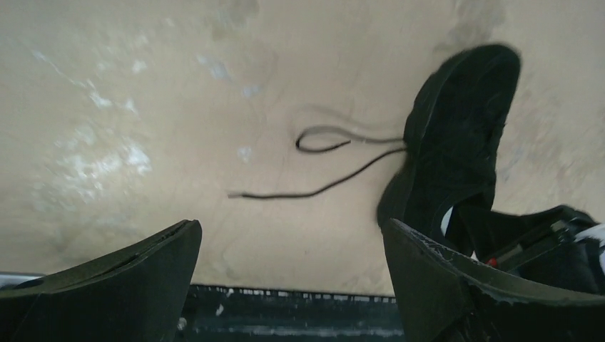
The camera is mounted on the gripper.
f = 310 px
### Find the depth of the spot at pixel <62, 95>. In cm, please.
27.9 cm

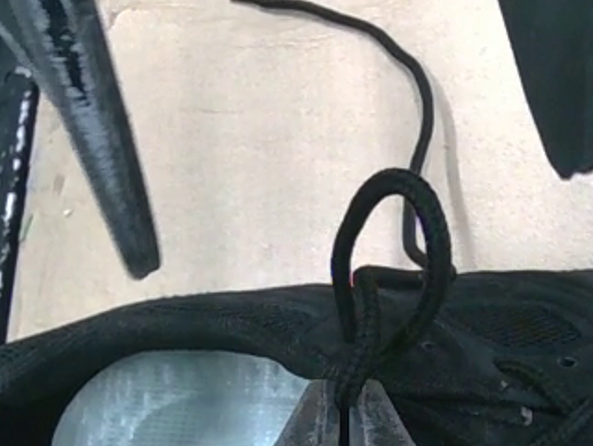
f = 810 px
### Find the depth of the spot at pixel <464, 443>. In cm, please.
14.8 cm

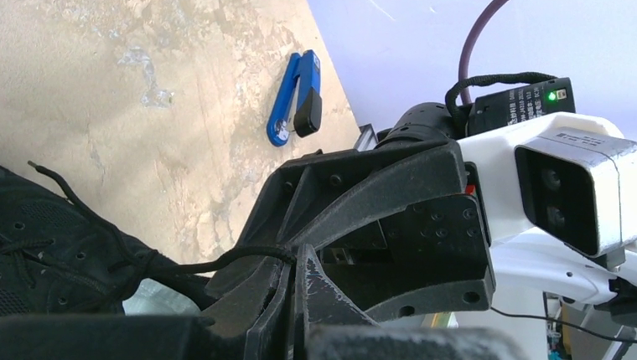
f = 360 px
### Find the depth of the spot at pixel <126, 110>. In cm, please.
30.4 cm

